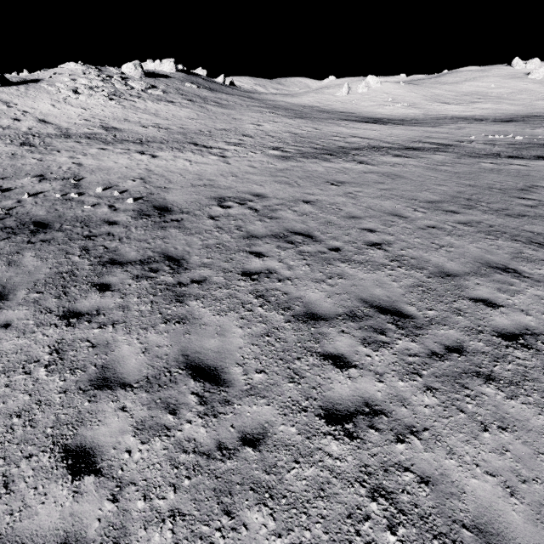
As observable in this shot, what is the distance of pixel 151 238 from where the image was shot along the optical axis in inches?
352

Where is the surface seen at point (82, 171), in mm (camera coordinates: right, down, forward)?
(-10728, -5688, 15359)

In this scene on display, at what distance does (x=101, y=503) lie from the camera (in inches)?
130

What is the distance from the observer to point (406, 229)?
9.52 m

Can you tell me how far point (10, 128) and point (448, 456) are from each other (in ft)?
109

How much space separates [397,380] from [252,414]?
252cm

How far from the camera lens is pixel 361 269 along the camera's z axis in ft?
24.6

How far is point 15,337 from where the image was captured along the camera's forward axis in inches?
213

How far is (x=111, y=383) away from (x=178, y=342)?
126 cm

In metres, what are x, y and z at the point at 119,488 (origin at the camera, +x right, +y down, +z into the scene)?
(-1.92, 2.72, 3.42)

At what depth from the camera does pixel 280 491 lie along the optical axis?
134 inches

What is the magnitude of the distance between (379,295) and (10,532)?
275 inches

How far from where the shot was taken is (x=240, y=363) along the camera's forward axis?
4957mm

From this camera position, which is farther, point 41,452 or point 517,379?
point 517,379

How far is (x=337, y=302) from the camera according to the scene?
6.35 meters

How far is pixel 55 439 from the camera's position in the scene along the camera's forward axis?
3885 millimetres

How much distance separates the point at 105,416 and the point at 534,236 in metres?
12.7

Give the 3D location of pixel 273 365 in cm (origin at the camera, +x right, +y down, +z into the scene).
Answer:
(2, 169, 493)

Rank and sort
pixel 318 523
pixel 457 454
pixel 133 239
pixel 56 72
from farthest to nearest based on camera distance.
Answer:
pixel 56 72 → pixel 133 239 → pixel 457 454 → pixel 318 523

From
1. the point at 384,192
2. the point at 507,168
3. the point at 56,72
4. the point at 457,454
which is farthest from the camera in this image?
the point at 56,72

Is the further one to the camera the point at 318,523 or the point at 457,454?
the point at 457,454

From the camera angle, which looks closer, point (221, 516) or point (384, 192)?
point (221, 516)

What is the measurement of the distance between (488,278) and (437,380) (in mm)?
4098
